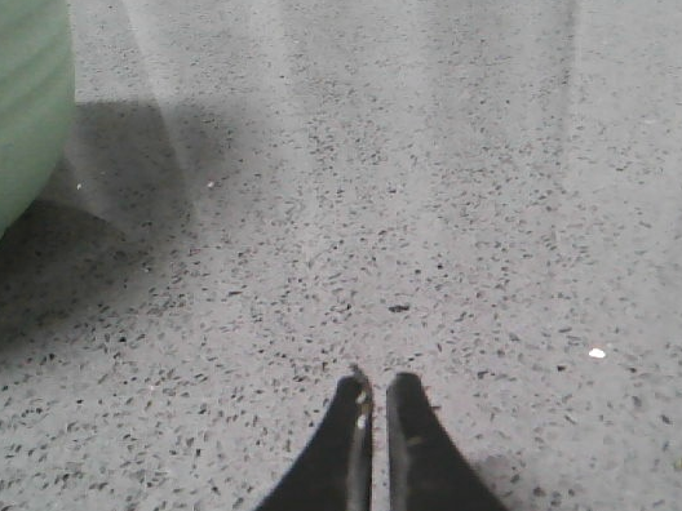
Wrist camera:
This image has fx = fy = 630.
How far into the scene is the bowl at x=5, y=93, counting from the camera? about 18.4 centimetres
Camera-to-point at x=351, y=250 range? about 21.5 centimetres
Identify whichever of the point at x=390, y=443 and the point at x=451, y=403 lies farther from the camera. the point at x=451, y=403
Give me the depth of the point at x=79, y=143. about 31.2 centimetres
